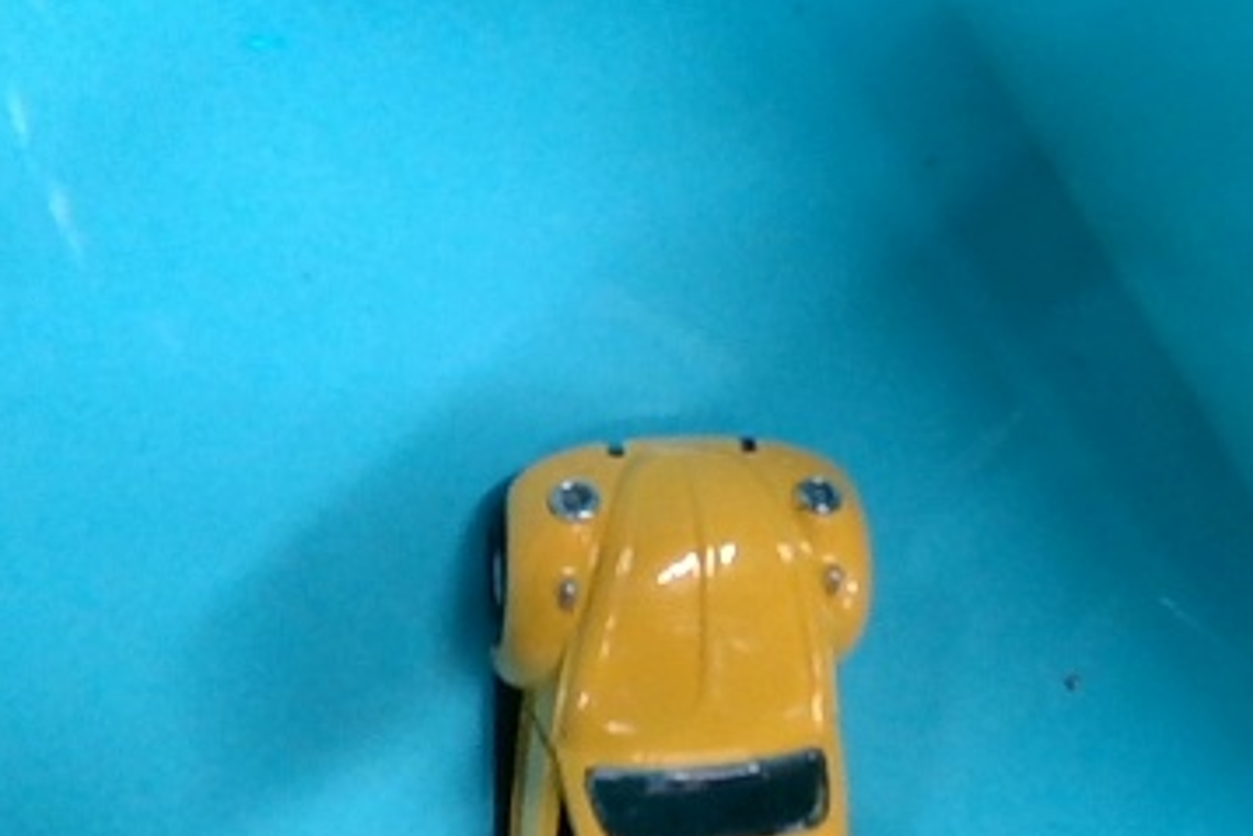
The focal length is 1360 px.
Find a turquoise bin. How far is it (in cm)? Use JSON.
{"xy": [1146, 92], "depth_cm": 16.7}
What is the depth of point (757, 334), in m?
0.20
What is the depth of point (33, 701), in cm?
17.9
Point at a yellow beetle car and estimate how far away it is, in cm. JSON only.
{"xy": [680, 582], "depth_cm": 17.4}
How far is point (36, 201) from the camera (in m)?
0.16
